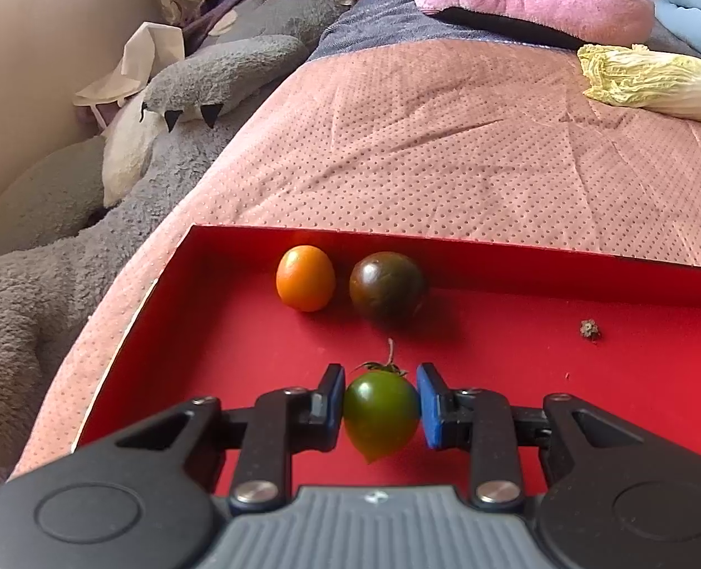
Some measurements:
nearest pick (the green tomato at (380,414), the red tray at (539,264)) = the green tomato
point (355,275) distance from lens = 19.3 cm
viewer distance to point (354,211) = 26.2 cm
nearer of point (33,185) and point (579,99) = point (579,99)
